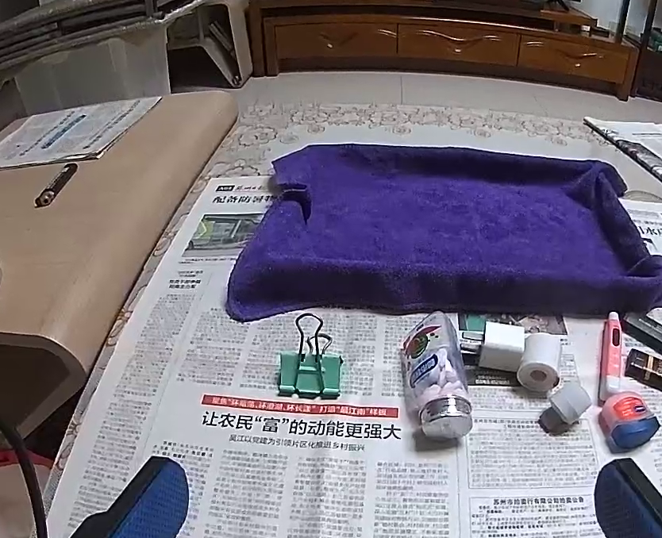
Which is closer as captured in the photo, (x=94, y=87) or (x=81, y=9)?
(x=81, y=9)

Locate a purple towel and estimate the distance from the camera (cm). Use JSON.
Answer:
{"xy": [438, 239], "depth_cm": 44.1}

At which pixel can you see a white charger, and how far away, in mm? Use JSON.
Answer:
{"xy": [500, 344], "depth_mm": 314}

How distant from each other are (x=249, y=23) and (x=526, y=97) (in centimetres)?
129.1

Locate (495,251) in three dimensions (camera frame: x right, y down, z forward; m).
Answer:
(0.148, -0.018, 0.424)

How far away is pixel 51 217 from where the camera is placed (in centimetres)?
44.6

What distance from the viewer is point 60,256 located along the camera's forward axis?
396mm

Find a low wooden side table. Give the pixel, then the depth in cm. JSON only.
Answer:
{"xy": [84, 217], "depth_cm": 44.1}

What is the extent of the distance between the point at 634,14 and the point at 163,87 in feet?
7.764

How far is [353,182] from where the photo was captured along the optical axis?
0.518 meters

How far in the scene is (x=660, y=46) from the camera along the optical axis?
189.3 centimetres

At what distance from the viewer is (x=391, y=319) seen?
372mm

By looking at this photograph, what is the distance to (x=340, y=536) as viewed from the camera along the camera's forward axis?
0.801ft

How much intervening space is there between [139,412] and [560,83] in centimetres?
237.7

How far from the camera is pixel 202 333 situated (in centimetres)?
37.3

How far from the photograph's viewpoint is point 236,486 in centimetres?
27.2

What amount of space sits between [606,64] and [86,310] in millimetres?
2411

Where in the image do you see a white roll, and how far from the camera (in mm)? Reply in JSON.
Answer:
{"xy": [536, 363], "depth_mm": 298}

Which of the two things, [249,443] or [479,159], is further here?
[479,159]

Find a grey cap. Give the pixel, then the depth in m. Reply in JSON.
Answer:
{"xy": [562, 403], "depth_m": 0.278}

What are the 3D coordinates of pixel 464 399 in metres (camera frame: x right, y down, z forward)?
(0.080, 0.079, 0.281)

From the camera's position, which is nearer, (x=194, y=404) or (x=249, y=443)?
(x=249, y=443)

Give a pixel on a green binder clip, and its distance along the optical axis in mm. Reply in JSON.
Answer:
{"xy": [310, 366], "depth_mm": 330}
